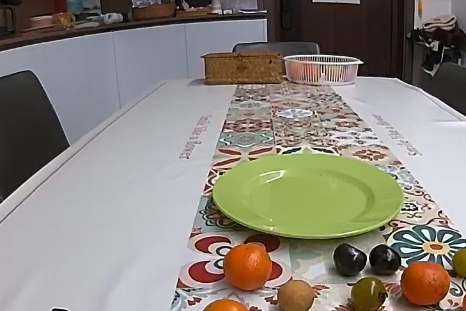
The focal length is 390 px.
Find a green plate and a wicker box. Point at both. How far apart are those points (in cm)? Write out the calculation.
Green plate: pixel (303, 194), depth ≈ 46.9 cm
Wicker box: pixel (224, 67), depth ≈ 123.7 cm
Difference across the image ≈ 45.0 cm
Depth difference = 123.7 − 46.9 = 76.8 cm
Distance = √(difference across the image² + depth difference²) = √(45.0² + 76.8²) = 89.0 cm
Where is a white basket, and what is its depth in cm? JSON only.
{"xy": [317, 70], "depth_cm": 120.5}
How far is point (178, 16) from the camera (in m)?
2.091
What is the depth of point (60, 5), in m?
2.136
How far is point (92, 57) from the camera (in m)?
1.788
